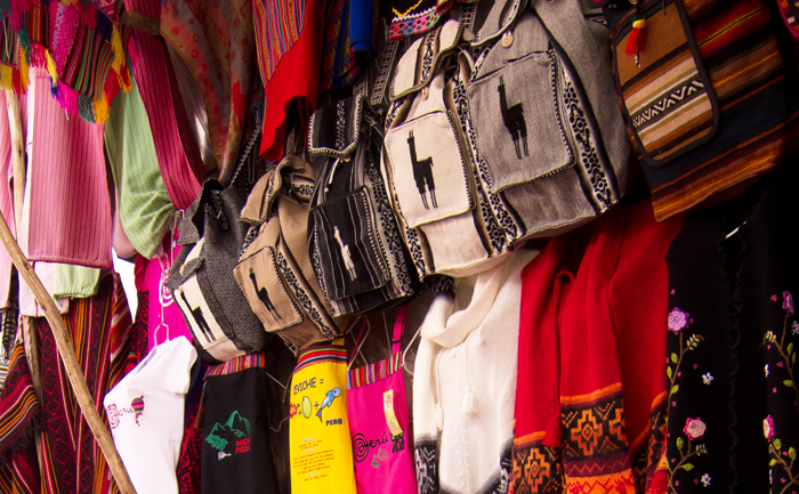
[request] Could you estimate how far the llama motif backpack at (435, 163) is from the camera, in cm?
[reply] Depth: 131.1 cm.
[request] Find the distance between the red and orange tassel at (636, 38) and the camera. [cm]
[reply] 104.7 cm, roughly.
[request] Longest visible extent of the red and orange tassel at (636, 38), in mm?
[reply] 67 mm or so.
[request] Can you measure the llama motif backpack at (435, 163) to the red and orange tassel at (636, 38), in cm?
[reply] I get 38.7 cm.
